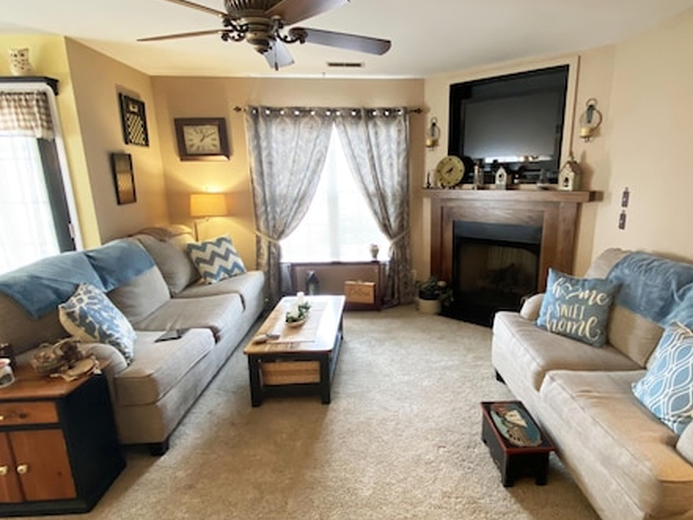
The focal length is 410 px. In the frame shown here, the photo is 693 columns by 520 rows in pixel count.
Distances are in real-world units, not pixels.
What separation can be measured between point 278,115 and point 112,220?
1886 millimetres

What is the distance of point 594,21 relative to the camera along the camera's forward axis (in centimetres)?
260

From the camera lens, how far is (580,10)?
2.43m

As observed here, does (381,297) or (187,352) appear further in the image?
(381,297)

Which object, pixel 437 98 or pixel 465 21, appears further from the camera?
pixel 437 98

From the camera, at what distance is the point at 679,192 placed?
7.93ft

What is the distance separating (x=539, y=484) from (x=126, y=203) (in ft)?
12.9

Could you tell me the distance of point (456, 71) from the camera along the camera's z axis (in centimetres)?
407

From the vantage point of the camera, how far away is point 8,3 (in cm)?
273

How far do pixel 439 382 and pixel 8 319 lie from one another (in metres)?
2.54

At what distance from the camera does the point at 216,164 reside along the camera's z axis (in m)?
4.74

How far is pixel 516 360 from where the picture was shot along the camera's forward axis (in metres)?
2.41

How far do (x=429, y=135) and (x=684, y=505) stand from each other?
3.84m

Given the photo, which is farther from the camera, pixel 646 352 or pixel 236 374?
pixel 236 374

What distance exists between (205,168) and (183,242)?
36.8 inches

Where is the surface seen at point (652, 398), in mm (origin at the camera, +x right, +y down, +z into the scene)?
(1359, 613, 1635)

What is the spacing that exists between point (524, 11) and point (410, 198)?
2.35 m

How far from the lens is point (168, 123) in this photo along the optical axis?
4702 mm

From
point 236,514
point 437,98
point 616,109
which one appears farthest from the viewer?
point 437,98

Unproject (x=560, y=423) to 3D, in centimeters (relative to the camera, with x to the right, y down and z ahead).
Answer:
(104, 79, 185)

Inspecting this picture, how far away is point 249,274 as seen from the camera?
4.38 metres

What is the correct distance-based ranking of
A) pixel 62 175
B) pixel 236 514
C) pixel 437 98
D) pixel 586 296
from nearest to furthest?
pixel 236 514
pixel 586 296
pixel 62 175
pixel 437 98

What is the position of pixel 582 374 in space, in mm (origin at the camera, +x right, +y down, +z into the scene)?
(1232, 598, 1976)
